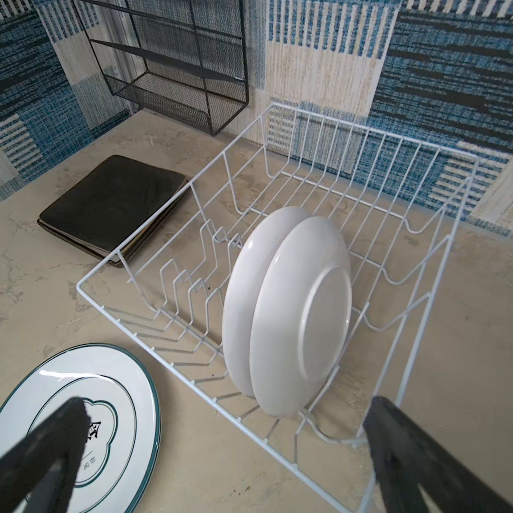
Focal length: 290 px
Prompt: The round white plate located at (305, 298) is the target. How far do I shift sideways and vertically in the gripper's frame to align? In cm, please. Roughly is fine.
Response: 7 to the right, then 6 down

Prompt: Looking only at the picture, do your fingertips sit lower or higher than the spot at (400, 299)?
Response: lower

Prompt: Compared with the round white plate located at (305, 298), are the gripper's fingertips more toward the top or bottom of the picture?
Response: bottom

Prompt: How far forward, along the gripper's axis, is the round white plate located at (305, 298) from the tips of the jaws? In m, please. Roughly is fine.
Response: 0.15

